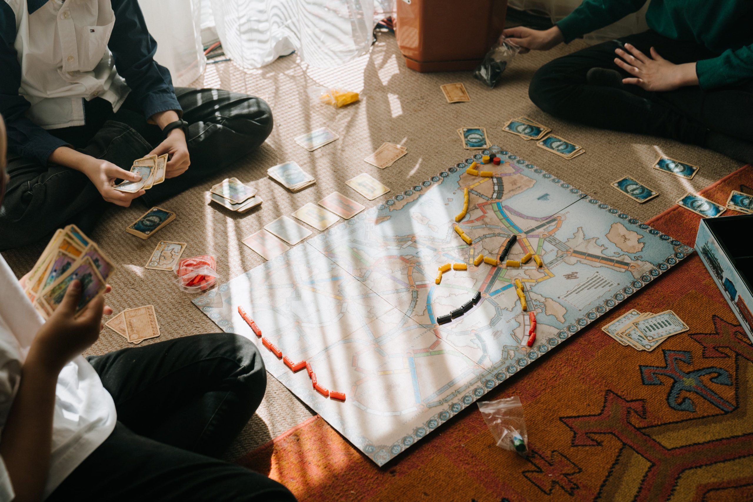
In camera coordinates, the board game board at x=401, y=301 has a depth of 1.33m.
